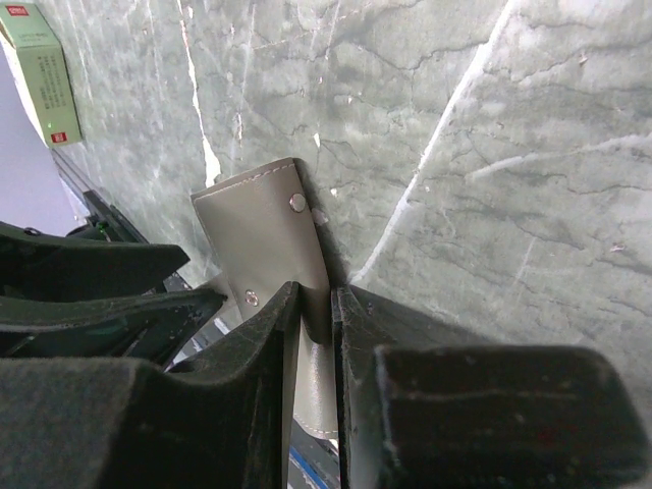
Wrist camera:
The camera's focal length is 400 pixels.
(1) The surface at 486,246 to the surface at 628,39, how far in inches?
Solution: 1.9
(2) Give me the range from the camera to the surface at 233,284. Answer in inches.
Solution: 7.5
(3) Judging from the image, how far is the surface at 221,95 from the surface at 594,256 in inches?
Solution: 5.6
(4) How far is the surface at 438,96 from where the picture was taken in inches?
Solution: 3.6
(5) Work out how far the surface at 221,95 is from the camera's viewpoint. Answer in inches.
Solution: 6.4
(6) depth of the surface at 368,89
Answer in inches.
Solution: 4.2
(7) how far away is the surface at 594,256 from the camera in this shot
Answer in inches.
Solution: 3.1
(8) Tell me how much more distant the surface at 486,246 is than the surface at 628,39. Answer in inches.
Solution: 1.3
